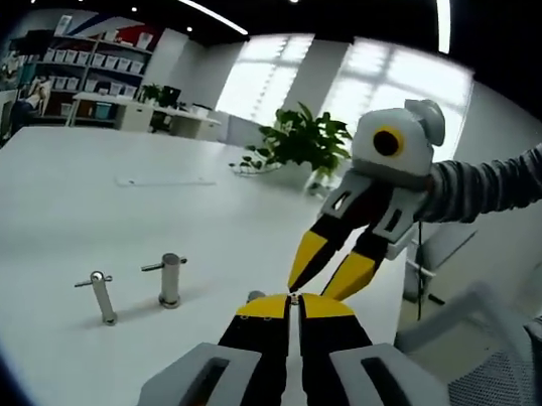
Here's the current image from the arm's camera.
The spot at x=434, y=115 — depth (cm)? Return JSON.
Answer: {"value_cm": 13.1}
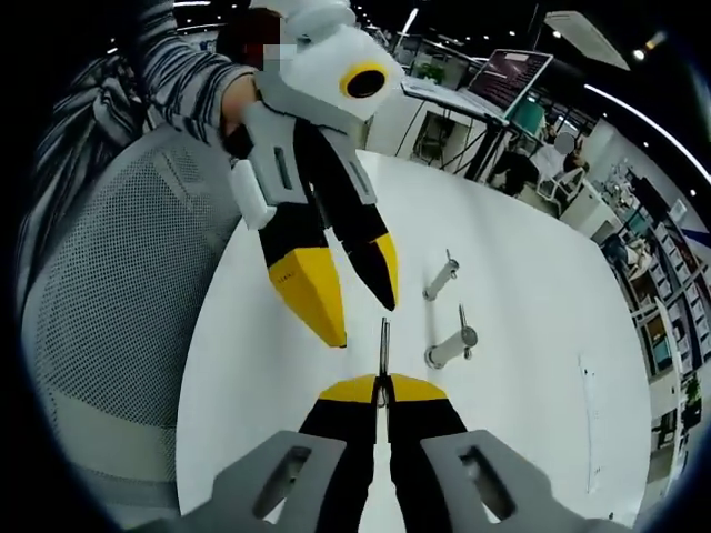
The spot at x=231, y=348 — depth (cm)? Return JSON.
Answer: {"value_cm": 19.0}
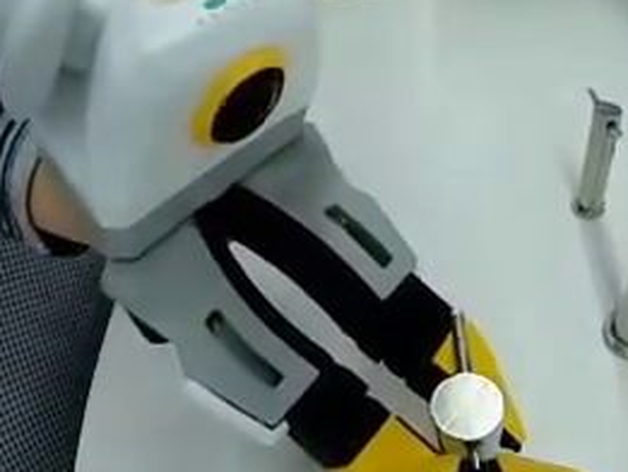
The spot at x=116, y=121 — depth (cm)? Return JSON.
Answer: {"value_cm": 9.6}
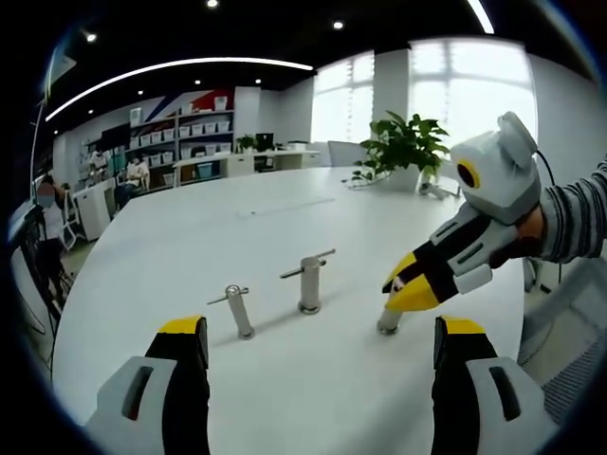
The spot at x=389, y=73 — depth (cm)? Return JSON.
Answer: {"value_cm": 214.6}
